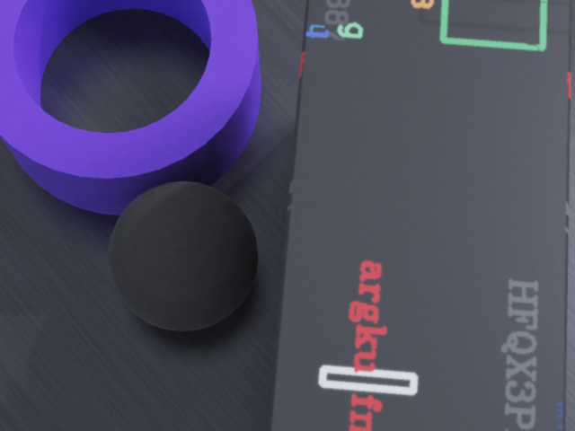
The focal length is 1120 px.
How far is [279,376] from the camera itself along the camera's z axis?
0.790ft

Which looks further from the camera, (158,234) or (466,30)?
(158,234)

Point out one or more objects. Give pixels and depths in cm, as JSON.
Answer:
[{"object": "ball", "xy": [182, 256], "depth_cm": 39.8}]

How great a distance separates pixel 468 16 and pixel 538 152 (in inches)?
1.45

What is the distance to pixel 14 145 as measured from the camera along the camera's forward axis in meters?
0.418

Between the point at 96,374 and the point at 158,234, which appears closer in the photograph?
the point at 158,234

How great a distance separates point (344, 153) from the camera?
0.255 meters

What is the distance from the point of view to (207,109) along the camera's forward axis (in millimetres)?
422

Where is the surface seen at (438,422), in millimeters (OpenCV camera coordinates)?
(32, 44, 238)

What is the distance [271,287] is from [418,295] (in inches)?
8.23

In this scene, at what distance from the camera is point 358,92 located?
259mm

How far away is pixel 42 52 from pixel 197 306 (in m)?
0.140

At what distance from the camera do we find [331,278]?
247mm

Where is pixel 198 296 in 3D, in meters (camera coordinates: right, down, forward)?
(-0.032, 0.029, 0.402)

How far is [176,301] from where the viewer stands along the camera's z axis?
0.402m

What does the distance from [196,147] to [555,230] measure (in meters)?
0.194

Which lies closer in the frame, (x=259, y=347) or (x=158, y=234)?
(x=158, y=234)

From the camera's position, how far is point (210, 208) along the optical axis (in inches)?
16.03
